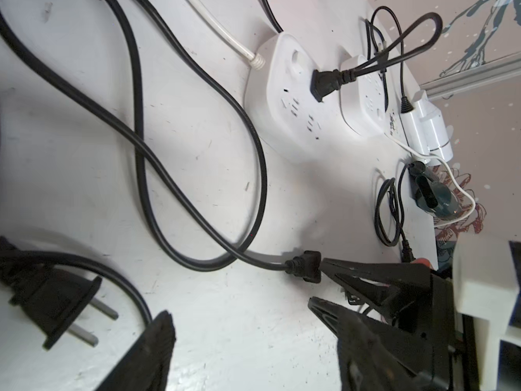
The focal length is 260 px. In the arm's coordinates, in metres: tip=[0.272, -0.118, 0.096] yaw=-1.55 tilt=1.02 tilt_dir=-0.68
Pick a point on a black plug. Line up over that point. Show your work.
Black plug: pixel (303, 267)
Spot straight below the gripper: (149, 292)
Gap right in the picture: about 0.129 m
Gap up in the picture: about 0.006 m
Picture right, in the arm's axes = (cos(yaw), sin(yaw)) = (cos(-1.55), sin(-1.55)) = (0.021, -1.000)
Picture up, in the arm's axes = (-sin(yaw), cos(yaw)) = (1.000, 0.021)
Move = gap right * picture right + gap up * picture up = 0.129 * (0.021, -1.000) + 0.006 * (1.000, 0.021) = (0.009, -0.129) m
Goal = tip + move = (0.272, -0.118) + (0.009, -0.129) = (0.281, -0.247) m
Distance to move = sqrt(0.009^2 + (-0.129)^2) = 0.129 m
Lined up before moving (within 0.02 m)? 0.129 >= 0.02, so no
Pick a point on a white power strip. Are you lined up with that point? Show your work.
White power strip: pixel (285, 111)
Spot straight below the gripper: (149, 292)
Gap right in the picture: about 0.089 m
Gap up in the picture: about 0.125 m
Picture right, in the arm's axes = (cos(yaw), sin(yaw)) = (cos(-1.55), sin(-1.55)) = (0.021, -1.000)
Picture up, in the arm's axes = (-sin(yaw), cos(yaw)) = (1.000, 0.021)
Move = gap right * picture right + gap up * picture up = 0.089 * (0.021, -1.000) + 0.125 * (1.000, 0.021) = (0.127, -0.086) m
Goal = tip + move = (0.272, -0.118) + (0.127, -0.086) = (0.399, -0.204) m
Distance to move = sqrt(0.127^2 + (-0.086)^2) = 0.153 m
Lined up (within 0.02 m)? 0.153 >= 0.02, so no
